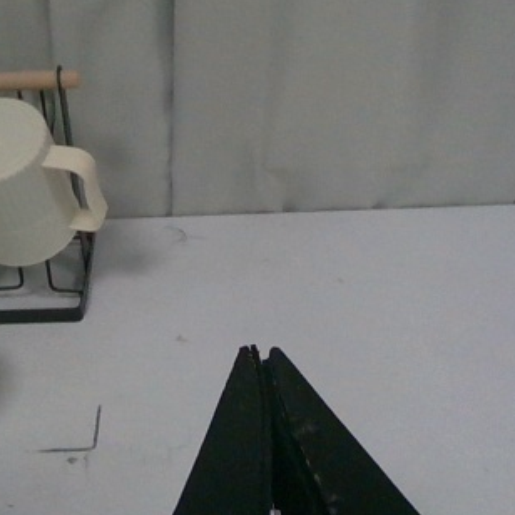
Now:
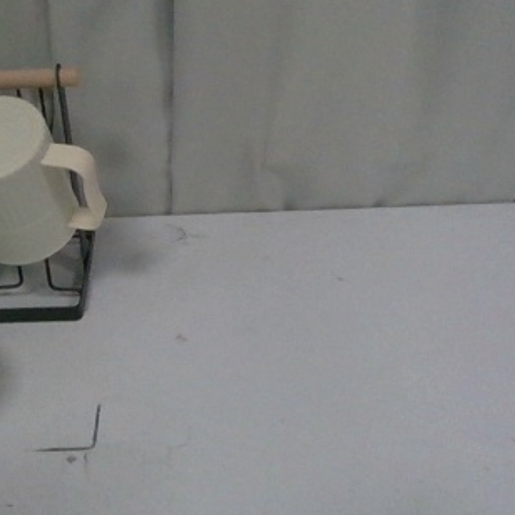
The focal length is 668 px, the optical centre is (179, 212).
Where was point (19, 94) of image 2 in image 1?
[20, 96]
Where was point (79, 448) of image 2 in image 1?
[80, 449]
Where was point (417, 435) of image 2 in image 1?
[416, 436]
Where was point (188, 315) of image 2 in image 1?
[188, 316]
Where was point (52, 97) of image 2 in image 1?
[53, 99]
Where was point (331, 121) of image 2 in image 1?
[331, 123]
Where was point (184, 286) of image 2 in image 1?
[185, 288]
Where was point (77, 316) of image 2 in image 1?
[78, 318]
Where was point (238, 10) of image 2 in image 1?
[238, 13]
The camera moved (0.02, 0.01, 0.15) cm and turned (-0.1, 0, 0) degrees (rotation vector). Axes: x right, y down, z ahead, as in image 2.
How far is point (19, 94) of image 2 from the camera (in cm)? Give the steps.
Match in image 1: (20, 96)
Lens distortion: small
Corrected for the turn = (20, 96) rotated by (0.1, 0, 0) degrees = (20, 95)
Parallax in x = 20 - 19 = 1 px, too small to triangulate
Depth ≈ 48.3 cm
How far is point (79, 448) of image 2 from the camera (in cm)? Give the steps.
Match in image 1: (80, 449)
Lens distortion: small
Corrected for the turn = (80, 449) rotated by (0.1, 0, 0) degrees = (80, 448)
Parallax in x = 80 - 79 = 1 px, too small to triangulate
Depth ≈ 40.5 cm
